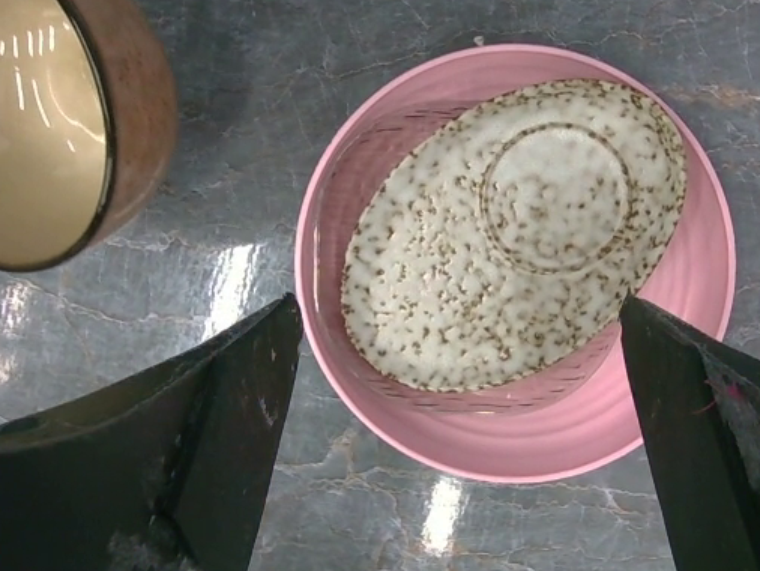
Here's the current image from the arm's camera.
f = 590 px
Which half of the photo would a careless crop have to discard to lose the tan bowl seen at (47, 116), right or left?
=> left
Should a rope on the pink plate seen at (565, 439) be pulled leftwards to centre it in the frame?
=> yes
